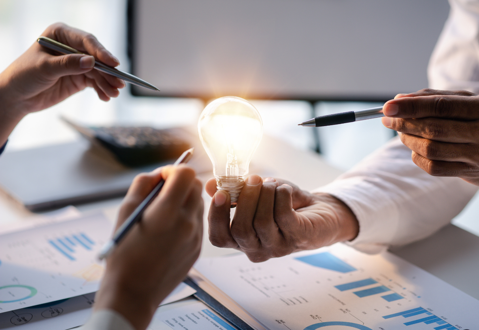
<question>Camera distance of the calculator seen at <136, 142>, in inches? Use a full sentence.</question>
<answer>The calculator seen at <136, 142> appears at a camera distance of 31.6 in.</answer>
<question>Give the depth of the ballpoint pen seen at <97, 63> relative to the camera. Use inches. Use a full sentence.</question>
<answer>Seen from the camera, the ballpoint pen seen at <97, 63> lies at a depth of 23.2 in.</answer>
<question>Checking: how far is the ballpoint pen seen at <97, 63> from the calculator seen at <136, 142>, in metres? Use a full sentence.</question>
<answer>Measured in 3D, the distance from the ballpoint pen seen at <97, 63> to the calculator seen at <136, 142> is 0.223 m.</answer>
